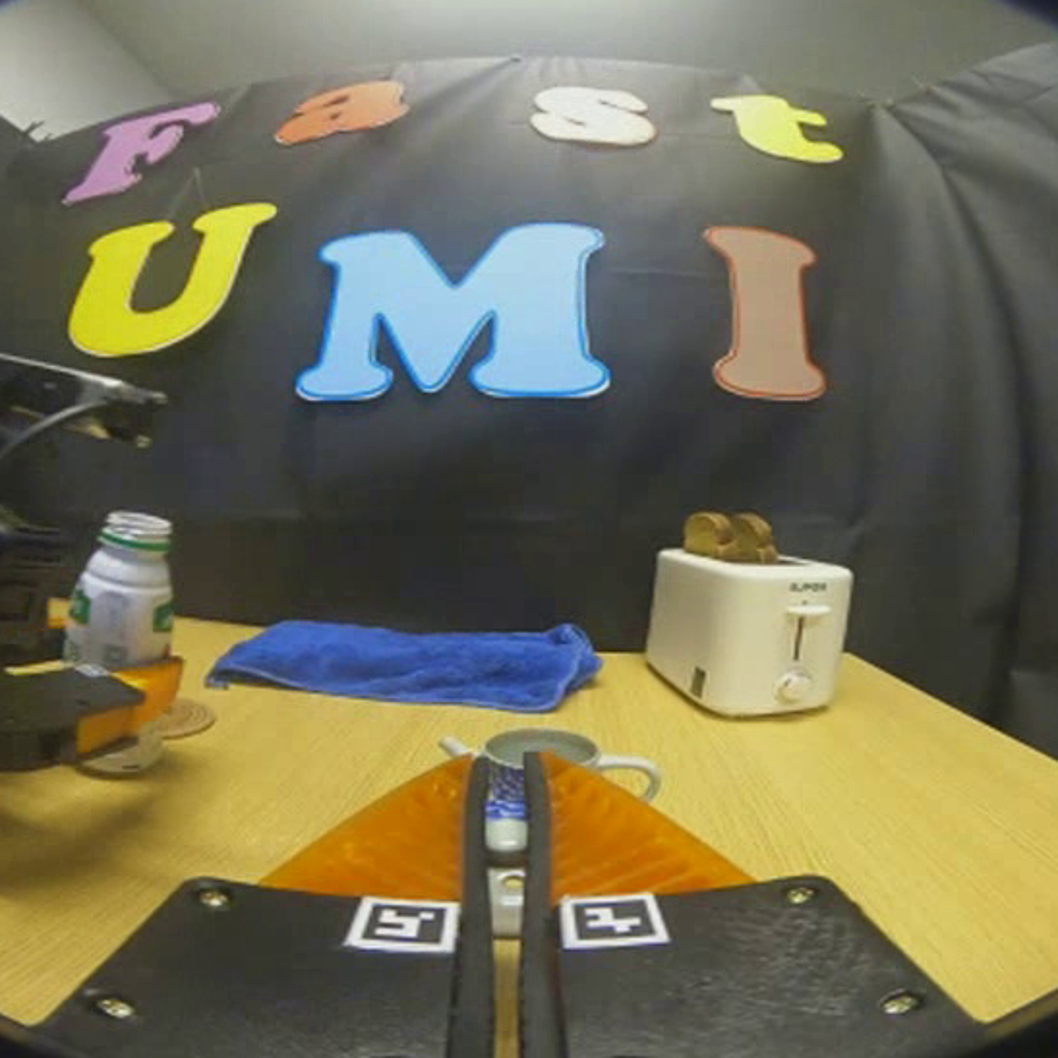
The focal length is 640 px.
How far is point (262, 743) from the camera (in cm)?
41.9
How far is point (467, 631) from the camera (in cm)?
73.0
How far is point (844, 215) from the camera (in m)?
0.568
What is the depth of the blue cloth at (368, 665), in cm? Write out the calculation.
Actual size ~ 35.1 cm
Opposite edges: (217, 663), (598, 669)
Size in the image = sqrt((598 - 217)**2 + (669 - 663)**2) = 381 px
Depth = focal length * actual size / size in the image = 640 * 35.1 / 381 = 59.0 cm
